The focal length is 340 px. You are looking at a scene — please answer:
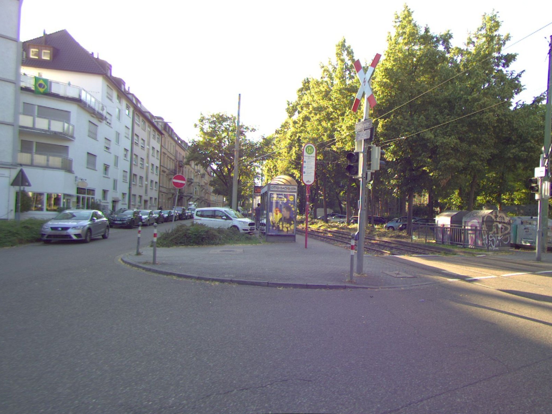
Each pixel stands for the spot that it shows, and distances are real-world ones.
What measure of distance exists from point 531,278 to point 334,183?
60.6 m

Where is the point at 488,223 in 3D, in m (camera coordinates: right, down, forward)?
(9.71, 0.70, 14.92)

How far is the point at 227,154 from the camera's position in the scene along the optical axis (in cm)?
3497

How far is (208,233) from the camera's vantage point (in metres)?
14.7

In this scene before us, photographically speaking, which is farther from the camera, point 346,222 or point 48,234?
point 346,222

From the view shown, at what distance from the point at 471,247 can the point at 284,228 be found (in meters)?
8.51

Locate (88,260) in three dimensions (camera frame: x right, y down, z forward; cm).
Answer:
(-478, 133, 905)

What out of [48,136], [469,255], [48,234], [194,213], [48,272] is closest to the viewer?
[48,272]

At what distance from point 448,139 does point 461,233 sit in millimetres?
5589

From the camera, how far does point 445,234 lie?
16637 mm

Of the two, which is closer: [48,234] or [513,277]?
[513,277]

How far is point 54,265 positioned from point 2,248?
5109mm

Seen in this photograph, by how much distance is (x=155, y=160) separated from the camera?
62128 millimetres

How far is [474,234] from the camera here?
1487 cm

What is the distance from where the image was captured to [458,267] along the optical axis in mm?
9177

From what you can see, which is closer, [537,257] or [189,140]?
[537,257]

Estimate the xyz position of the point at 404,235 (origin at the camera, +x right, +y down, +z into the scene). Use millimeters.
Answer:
(8532, 1820, 22028)

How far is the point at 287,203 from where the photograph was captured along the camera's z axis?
51.0ft

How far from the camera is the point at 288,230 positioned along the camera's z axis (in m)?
15.5

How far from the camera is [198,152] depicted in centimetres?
3623

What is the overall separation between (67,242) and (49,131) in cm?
2036

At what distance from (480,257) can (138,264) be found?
442 inches

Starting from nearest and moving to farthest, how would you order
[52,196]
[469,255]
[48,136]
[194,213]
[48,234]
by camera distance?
1. [469,255]
2. [48,234]
3. [194,213]
4. [48,136]
5. [52,196]
